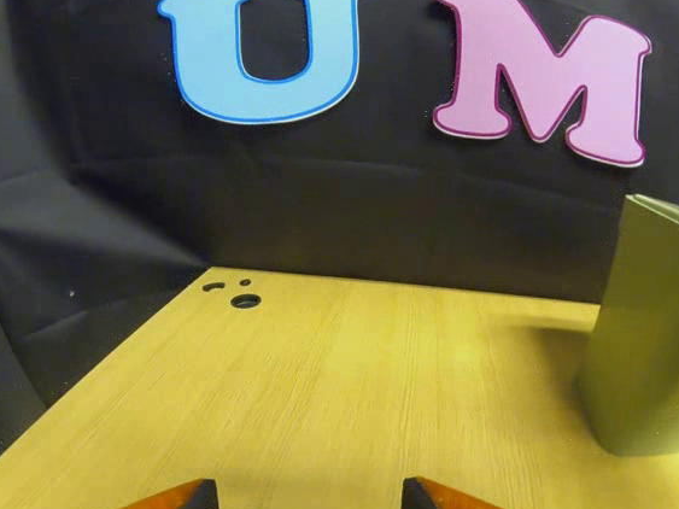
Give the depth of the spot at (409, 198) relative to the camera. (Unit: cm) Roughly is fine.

About 61 centimeters

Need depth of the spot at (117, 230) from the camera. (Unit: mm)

About 681 millimeters

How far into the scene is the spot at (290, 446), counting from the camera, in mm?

About 348 millimeters

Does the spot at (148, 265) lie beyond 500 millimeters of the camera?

Yes

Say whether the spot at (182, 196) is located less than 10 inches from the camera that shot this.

No

